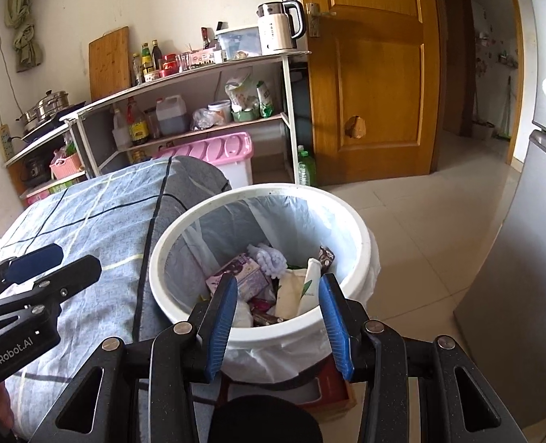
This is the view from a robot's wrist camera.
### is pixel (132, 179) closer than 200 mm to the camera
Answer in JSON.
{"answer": false}

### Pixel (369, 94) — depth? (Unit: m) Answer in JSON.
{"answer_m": 1.048}

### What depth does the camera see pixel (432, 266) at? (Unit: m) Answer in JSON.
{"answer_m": 0.794}

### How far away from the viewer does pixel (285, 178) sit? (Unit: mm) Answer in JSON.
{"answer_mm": 1418}

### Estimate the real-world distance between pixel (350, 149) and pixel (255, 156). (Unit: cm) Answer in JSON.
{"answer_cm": 57.0}

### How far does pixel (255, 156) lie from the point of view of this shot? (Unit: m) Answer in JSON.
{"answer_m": 1.467}

